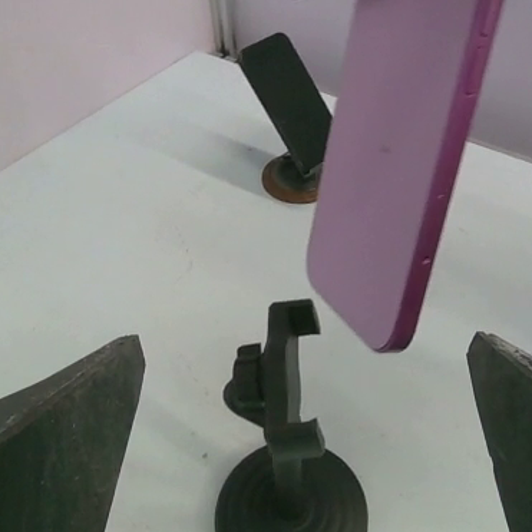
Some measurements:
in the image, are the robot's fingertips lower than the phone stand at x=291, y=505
No.
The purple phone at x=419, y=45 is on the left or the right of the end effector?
Confirmed: right.
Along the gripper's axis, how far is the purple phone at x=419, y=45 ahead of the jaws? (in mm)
Something like 67 mm.
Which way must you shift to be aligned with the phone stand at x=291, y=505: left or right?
For the phone stand at x=291, y=505, it's left.
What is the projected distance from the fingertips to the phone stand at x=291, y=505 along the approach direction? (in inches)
1.6 in in the pointing direction.
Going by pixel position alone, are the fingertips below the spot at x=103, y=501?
No.
